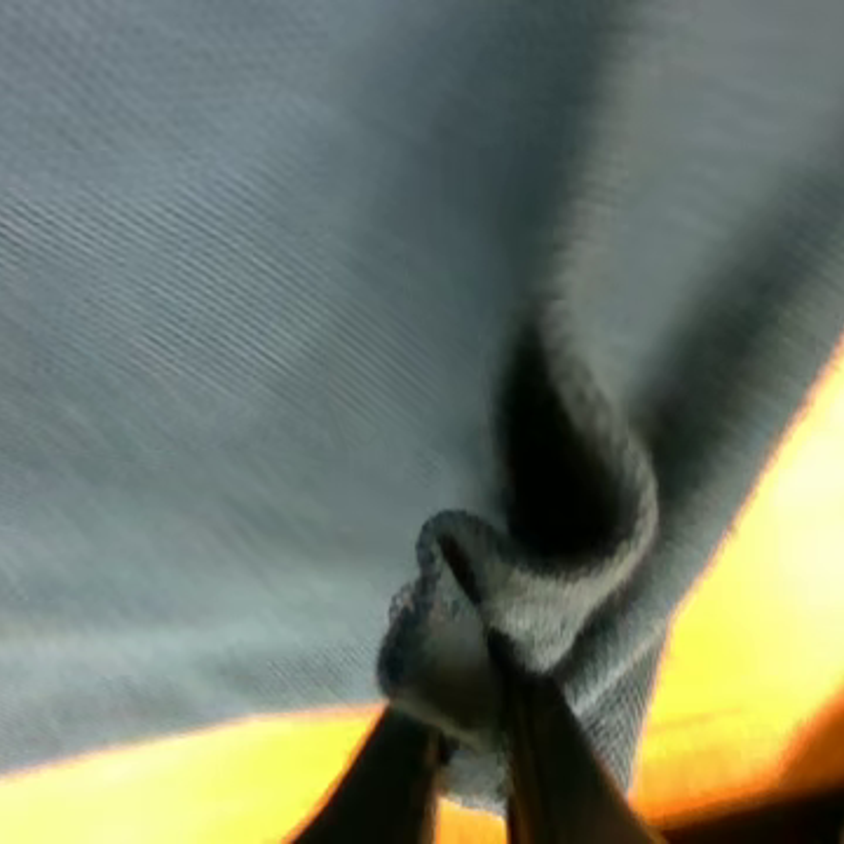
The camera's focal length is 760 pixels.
- the fabric at 226,282 up/down from approach axis (gripper frame): 5 cm up.
